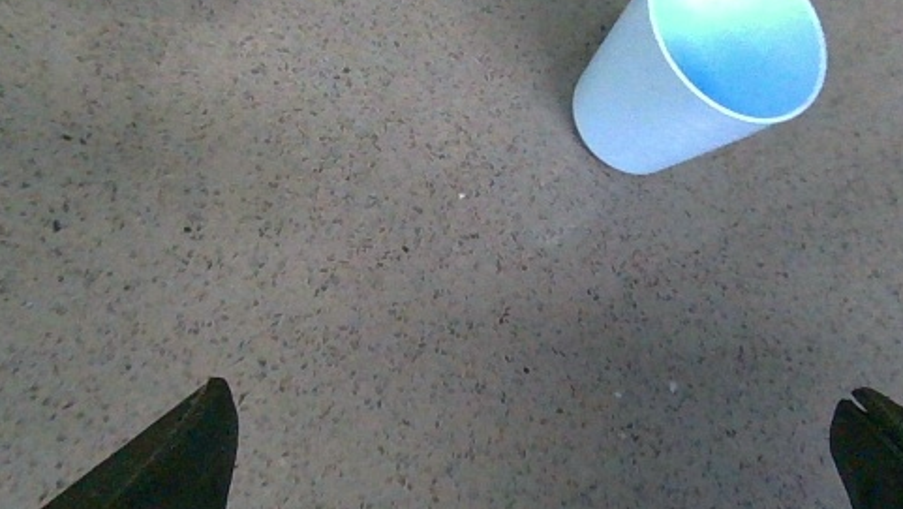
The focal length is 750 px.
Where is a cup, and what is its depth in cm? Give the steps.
Position in the image: (714, 55)
Edge pixels: (575, 94), (808, 0)
Apparent span = √((808 − 575)² + (94 − 0)²) = 251 px
Physical span ≈ 9.7 cm
Depth = focal length × physical span ÷ apparent span = 750 × 9.7 ÷ 251 = 29.0 cm
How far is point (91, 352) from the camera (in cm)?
24.7
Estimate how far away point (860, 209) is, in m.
0.38
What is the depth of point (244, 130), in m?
0.29
